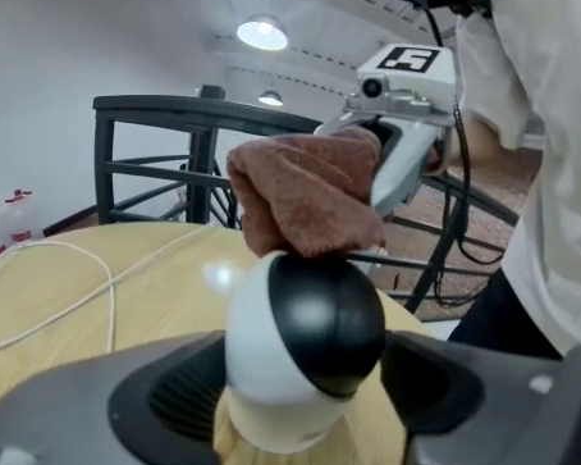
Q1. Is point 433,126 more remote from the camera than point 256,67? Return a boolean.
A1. False

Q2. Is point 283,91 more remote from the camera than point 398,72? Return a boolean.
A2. True

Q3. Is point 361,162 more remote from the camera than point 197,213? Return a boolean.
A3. False

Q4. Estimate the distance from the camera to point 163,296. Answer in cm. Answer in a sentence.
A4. The range from the camera to point 163,296 is 16.1 cm.

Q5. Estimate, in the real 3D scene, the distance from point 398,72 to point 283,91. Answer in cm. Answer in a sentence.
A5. The straight-line distance between point 398,72 and point 283,91 is 543.8 cm.

